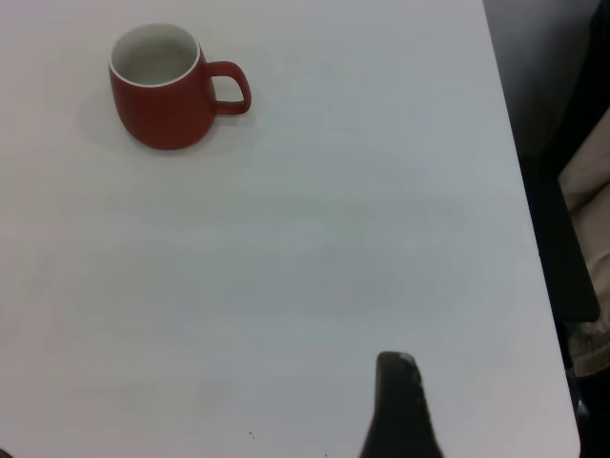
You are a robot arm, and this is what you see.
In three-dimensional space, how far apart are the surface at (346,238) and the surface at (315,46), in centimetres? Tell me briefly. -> Measured point to point, the surface at (346,238) and the surface at (315,46) are 23.8 cm apart.
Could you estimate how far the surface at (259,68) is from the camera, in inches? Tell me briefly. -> In camera coordinates, the surface at (259,68) has a depth of 24.3 in.
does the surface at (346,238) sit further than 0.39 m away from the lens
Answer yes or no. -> Yes.
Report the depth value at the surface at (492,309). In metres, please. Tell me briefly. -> Looking through the camera, the surface at (492,309) is about 0.496 m away.
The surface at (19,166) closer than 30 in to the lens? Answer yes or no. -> Yes.
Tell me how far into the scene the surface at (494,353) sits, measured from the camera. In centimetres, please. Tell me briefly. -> In camera coordinates, the surface at (494,353) has a depth of 47.7 cm.
